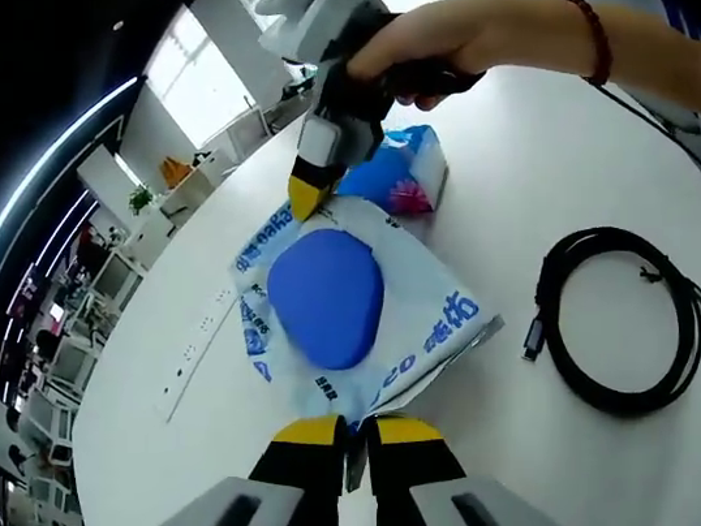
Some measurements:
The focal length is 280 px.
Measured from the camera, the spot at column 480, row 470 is 10 cm away.
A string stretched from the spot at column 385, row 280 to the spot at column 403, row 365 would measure 5 cm.
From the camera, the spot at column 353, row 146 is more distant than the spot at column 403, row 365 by 6 cm.
